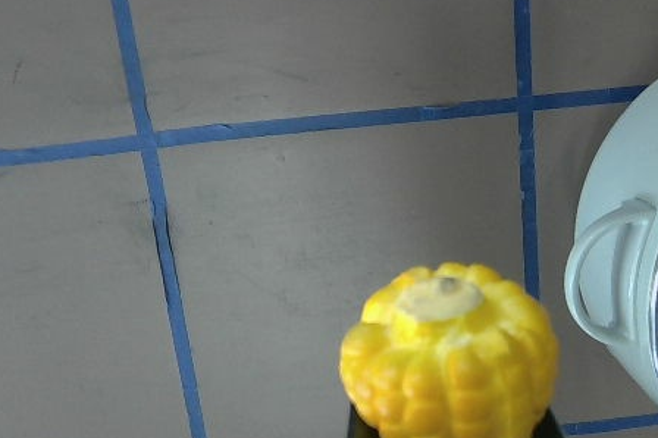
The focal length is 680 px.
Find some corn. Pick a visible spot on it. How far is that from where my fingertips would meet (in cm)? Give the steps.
Where the fingertips would meet: at (447, 436), depth ≈ 16.0 cm
Corn: at (447, 365), depth ≈ 12.7 cm
Forward = object depth − fingertip depth = 12.7 − 16.0 = -3.3 cm
Right of the fingertips ≈ -0.2 cm
Down from the fingertips ≈ -2.5 cm
Total distance = √(forward² + right² + down²) = √((-3.3)² + (-0.2)² + (-2.5)²) = 4.1 cm
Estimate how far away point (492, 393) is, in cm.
12.6
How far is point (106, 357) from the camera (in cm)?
46.1
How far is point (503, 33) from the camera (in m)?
0.422
